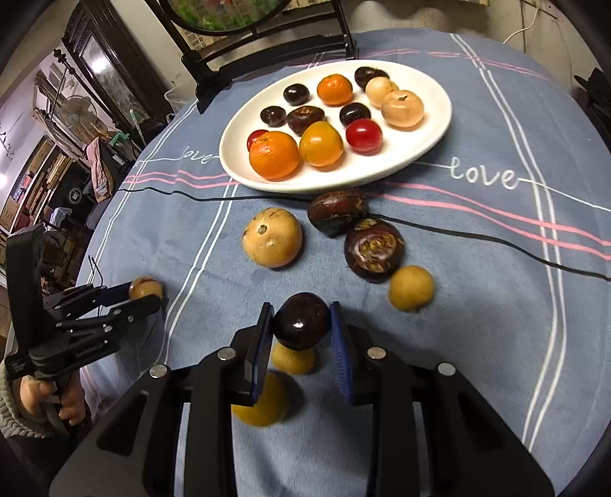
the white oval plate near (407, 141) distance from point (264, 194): 5.8 inches
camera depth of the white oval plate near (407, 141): 7.3 inches
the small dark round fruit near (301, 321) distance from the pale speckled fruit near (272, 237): 2.8 inches
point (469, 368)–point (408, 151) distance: 6.9 inches
